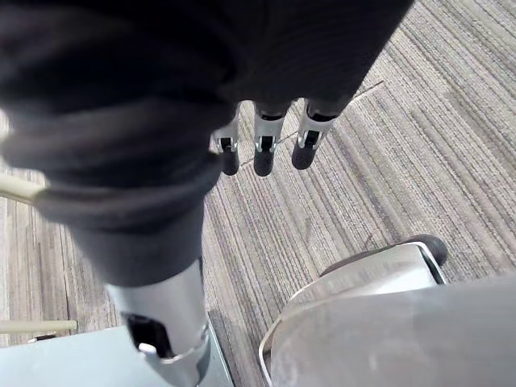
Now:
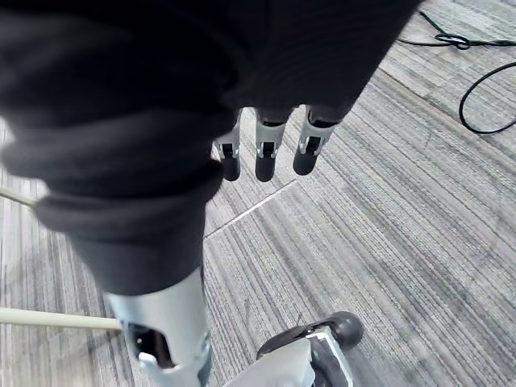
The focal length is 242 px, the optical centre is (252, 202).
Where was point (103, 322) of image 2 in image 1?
hidden
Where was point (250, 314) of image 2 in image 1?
[311, 233]
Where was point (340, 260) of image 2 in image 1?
[430, 179]
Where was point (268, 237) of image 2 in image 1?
[339, 151]
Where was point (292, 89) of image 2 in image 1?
on the gripper
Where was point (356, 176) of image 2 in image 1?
[465, 78]
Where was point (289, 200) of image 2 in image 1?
[372, 107]
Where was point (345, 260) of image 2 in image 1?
[436, 180]
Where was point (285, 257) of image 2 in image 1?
[359, 175]
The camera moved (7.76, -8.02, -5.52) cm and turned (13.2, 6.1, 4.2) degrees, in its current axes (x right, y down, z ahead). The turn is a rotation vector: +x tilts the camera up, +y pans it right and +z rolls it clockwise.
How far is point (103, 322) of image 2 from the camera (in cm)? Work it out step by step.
Match in image 1: hidden, so can't triangulate
Estimated depth ≈ 54.4 cm
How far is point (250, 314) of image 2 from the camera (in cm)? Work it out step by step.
Match in image 1: (311, 233)
Lens distortion: small
Without the rotation = (311, 233) rotated by (-13.2, -6.1, -4.2) degrees = (291, 287)
Disparity in x = 291 − 250 = 41 px
Pixels from centre = 291 − 252 = 39 px
Depth = (focal length × move right − pixels from centre × move ahead) ÷ disparity = (242 × 7.76 − 39 × (-5.52)) ÷ 41 = (1877.92 − (-215.28)) ÷ 41 = 2093.2 ÷ 41 = 51.1 cm
